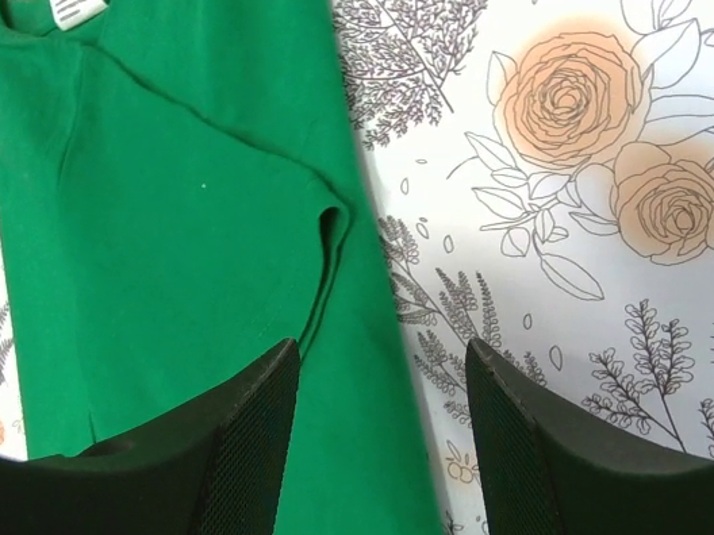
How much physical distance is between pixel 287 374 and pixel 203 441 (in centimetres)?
5.1

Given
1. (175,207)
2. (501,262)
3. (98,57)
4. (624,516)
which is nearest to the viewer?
(624,516)

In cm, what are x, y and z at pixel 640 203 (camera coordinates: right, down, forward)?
(7.5, -1.7, 13.7)

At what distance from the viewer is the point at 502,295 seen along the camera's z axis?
158 millimetres

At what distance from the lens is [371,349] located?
0.18 meters

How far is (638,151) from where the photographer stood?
0.14 meters

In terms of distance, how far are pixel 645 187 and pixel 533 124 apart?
1.41 inches

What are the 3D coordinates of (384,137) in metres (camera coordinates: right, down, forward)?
(0.010, -0.044, 0.180)

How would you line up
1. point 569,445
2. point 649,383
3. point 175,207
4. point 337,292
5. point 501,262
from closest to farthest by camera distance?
point 569,445
point 649,383
point 501,262
point 337,292
point 175,207

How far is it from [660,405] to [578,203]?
0.06 metres

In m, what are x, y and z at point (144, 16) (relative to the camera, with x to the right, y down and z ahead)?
(-0.091, -0.108, 0.234)

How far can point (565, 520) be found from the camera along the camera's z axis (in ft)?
0.21

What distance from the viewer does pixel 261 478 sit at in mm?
104

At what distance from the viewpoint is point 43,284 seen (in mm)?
285

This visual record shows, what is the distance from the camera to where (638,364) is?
13.8 cm

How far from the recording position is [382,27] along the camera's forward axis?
17.9 cm

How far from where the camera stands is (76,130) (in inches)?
9.77

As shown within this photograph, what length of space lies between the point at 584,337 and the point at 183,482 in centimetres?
11.7

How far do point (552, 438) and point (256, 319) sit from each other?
13.5cm

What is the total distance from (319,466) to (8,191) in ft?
0.77

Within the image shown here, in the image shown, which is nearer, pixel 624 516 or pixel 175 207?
pixel 624 516

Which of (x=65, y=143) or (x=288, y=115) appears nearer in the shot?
(x=288, y=115)

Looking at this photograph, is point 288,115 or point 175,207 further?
point 175,207
